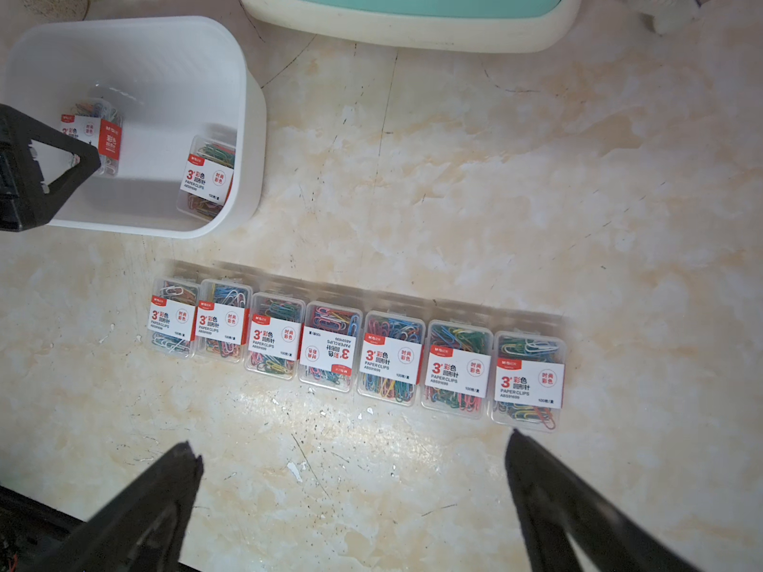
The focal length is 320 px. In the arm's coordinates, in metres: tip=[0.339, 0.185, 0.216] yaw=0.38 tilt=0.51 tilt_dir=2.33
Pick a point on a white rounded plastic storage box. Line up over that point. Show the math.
White rounded plastic storage box: at (167, 68)
Where the gripper would land: (397, 344)
Error right in the picture ≈ -0.224 m
Error up in the picture ≈ 0.241 m
Picture right, in the arm's axes = (cos(yaw), sin(yaw)) = (cos(0.38), sin(0.38)) = (0.929, 0.371)
Picture up, in the arm's axes = (-sin(yaw), cos(yaw)) = (-0.371, 0.929)
Move = error right · picture right + error up · picture up = -0.224 · (0.929, 0.371) + 0.241 · (-0.371, 0.929) = (-0.298, 0.141) m
Target = tip + move = (0.339, 0.185) + (-0.298, 0.141) = (0.041, 0.326) m
Length of the move = √((-0.298)² + 0.141²) = 0.330 m
Lined up to begin with (within 0.02 m)? 0.330 ≥ 0.02, so no
